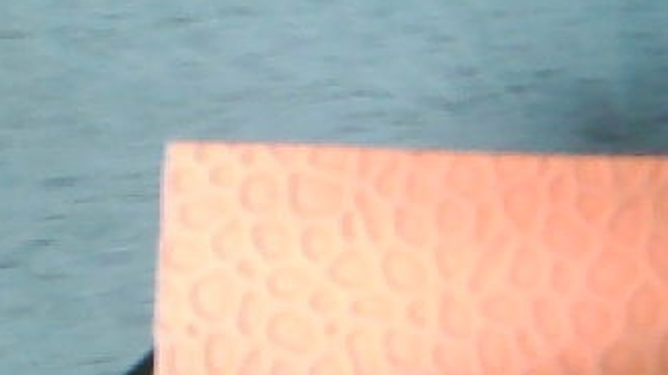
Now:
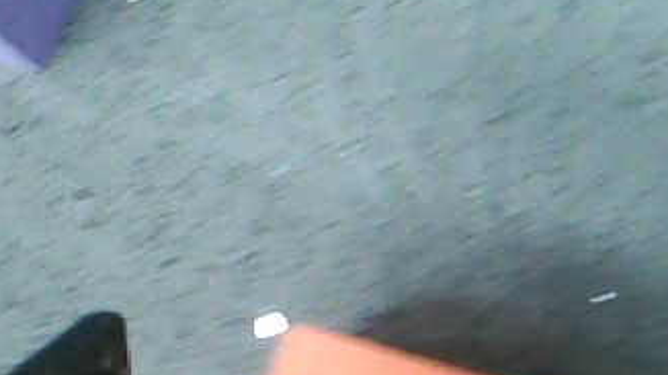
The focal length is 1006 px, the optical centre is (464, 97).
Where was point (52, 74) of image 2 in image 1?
out of view
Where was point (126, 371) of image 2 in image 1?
on the gripper
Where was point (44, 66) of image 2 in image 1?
out of view
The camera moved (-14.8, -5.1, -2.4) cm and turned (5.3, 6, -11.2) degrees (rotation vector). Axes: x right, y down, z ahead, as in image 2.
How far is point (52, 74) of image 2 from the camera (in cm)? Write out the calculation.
Match in image 1: out of view, so can't triangulate
Depth ≈ 28.1 cm
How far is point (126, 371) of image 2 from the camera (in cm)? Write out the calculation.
Match in image 1: it moves with the camera, so can't triangulate
Depth ≈ 11.0 cm
